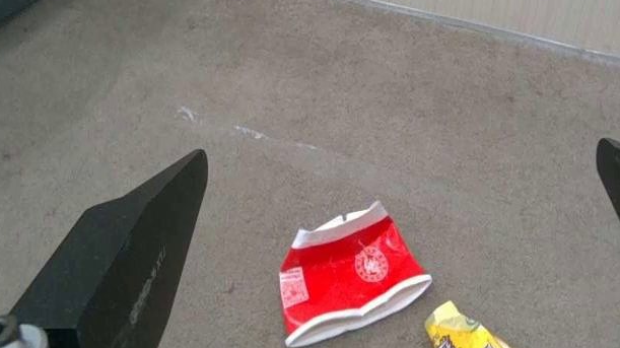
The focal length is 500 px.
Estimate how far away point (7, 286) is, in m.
0.533
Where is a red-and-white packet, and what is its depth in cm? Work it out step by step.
Location: (349, 272)
Opposite edges: (281, 296), (408, 250)
Size in pixels = sqrt((408 - 281)^2 + (296 - 250)^2) = 135 px
Real size ≈ 15.2 cm
Distance = focal length * real size / size in pixels = 500 * 15.2 / 135 = 56.3 cm
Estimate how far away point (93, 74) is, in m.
0.809
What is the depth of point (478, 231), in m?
0.647
